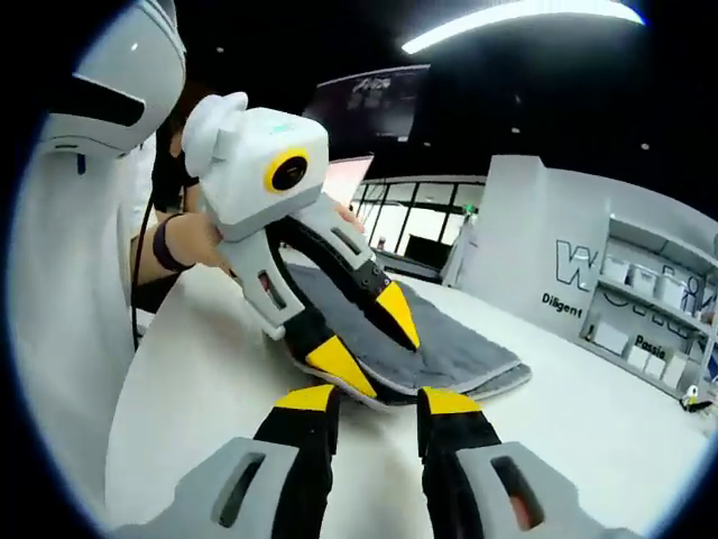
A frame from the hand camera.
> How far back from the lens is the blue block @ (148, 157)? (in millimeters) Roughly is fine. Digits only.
Not in view.
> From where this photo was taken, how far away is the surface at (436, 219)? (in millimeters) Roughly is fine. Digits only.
4123
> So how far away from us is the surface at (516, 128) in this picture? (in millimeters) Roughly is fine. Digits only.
1850
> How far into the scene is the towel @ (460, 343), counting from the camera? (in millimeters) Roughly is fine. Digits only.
297
